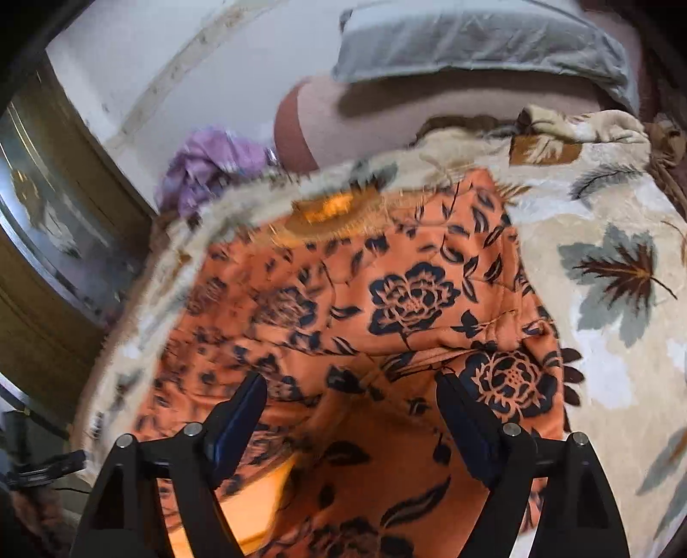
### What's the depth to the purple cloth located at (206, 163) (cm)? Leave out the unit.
49.4

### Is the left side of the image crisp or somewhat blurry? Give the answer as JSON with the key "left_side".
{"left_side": "somewhat blurry"}

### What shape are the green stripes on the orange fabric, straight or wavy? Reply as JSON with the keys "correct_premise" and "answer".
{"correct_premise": false, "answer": "The orange fabric has no green stripes; it has a dark floral and leaf pattern."}

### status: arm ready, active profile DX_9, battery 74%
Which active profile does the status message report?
DX_9

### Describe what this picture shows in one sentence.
A robot gripper's two dark fingers reach over a bed where a patterned fabric lies spread on a leaf-print blanket, with pillows and a bundled cloth near the wall.

